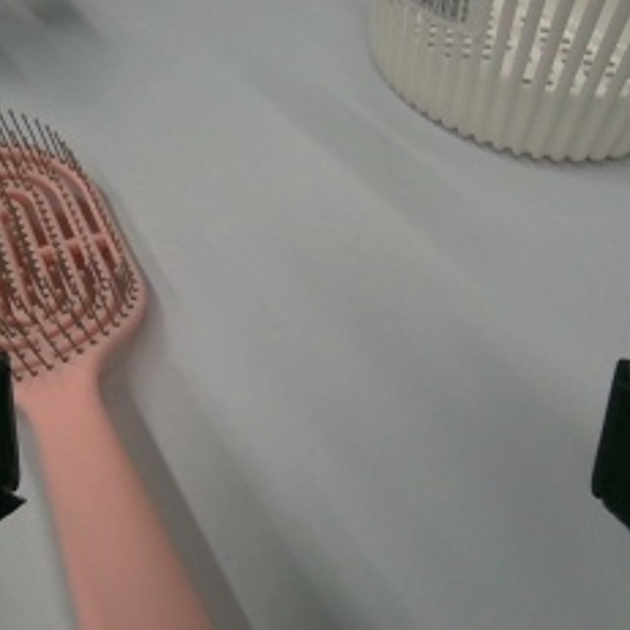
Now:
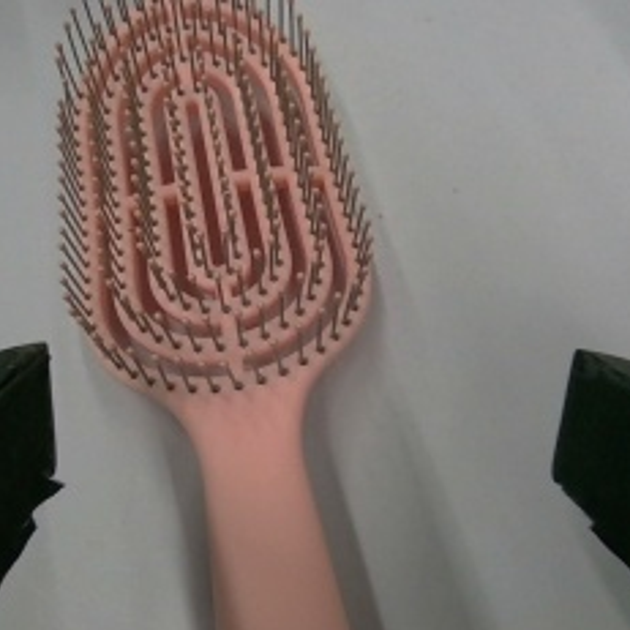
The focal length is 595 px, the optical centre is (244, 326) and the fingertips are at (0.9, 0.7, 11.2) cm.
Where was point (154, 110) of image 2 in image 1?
out of view
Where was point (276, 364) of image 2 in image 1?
[74, 347]
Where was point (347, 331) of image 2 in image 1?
[126, 320]
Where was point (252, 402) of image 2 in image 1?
[60, 375]
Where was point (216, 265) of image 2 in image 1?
[31, 306]
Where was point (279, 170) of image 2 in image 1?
[71, 241]
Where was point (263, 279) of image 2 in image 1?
[64, 306]
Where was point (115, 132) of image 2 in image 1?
out of view
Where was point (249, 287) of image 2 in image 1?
[54, 313]
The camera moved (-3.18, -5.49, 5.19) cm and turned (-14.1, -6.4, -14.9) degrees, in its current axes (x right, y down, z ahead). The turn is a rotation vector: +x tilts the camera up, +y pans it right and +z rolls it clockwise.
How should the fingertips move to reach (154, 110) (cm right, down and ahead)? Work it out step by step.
In image 1: out of view, so can't triangulate
Estimated depth ≈ 16.1 cm
Right of the camera = (x - centre x) · depth / focal length = (154 - 244) · 16.1 / 595 = -2.4 cm
Down from the camera = (y - centre y) · depth / focal length = (110 - 326) · 16.1 / 595 = -5.8 cm
From the fingertips = (right, down, depth) - fingertips = (-2.4, -5.8, 16.1) - (0.9, 0.7, 11.2) = (-3.3, -6.5, 4.9) cm
Is that point where the fingertips would close? no
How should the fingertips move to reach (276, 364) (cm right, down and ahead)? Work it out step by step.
In image 1: (74, 347)
Lens distortion: small
Without the rotation = (74, 347) rotated by (14.1, 6.4, 14.9) degrees = (159, 165)
Shift in y = 165 - 364 = -199 px
Pixels from centre = 165 - 326 = -161 px
Depth = (focal length · move down - pixels from centre · move ahead) / shift = (595 · (-5.49) - (-161) · 5.19) / (-199) = (-3266.55 - (-835.59)) / (-199) = -2430.96 / (-199) = 12.2 cm
Right of the camera = (x - centre x) · depth / focal length = (276 - 244) · 12.2 / 595 = 0.7 cm
Down from the camera = (y - centre y) · depth / focal length = (364 - 326) · 12.2 / 595 = 0.8 cm
From the fingertips = (right, down, depth) - fingertips = (0.7, 0.8, 12.2) - (0.9, 0.7, 11.2) = (-0.2, 0.1, 1.0) cm
Is that point where the fingertips would close? maybe
